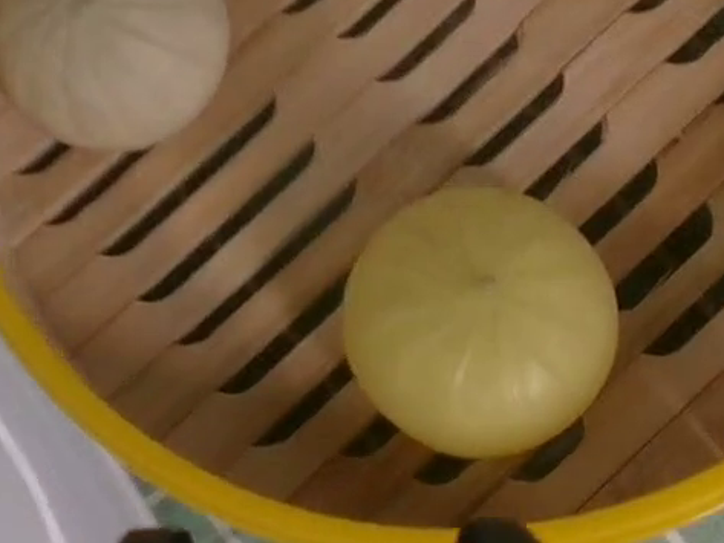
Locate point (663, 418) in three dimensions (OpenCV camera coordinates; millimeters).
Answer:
(63, 31, 296)

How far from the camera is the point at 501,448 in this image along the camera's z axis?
279mm

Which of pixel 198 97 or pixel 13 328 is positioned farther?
pixel 198 97

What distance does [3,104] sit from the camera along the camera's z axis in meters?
0.320

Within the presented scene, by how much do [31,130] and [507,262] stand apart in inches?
4.72

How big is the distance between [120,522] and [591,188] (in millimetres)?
129

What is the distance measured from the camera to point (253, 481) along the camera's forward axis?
0.299m

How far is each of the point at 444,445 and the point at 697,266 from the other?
2.85 inches

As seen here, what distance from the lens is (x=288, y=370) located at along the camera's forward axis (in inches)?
12.11

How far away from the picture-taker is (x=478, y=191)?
29.2cm

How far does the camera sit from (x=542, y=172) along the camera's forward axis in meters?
0.317

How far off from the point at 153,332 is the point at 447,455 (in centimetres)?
7.1

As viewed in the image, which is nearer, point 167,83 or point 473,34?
point 167,83

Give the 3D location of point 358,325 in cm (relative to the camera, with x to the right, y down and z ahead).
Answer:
(-0.1, 1.1, 28.0)

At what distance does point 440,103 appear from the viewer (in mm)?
322

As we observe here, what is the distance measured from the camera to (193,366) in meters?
0.308

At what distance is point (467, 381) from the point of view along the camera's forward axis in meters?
0.270

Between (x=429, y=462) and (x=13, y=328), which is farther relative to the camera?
(x=429, y=462)

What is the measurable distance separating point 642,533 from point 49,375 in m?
0.117

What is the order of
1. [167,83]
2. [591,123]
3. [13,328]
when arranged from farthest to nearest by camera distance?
1. [591,123]
2. [167,83]
3. [13,328]

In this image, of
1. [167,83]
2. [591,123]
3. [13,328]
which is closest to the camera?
[13,328]

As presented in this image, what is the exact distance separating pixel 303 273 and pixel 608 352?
0.234 ft

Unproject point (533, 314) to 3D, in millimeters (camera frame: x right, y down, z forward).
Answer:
(33, 8, 271)
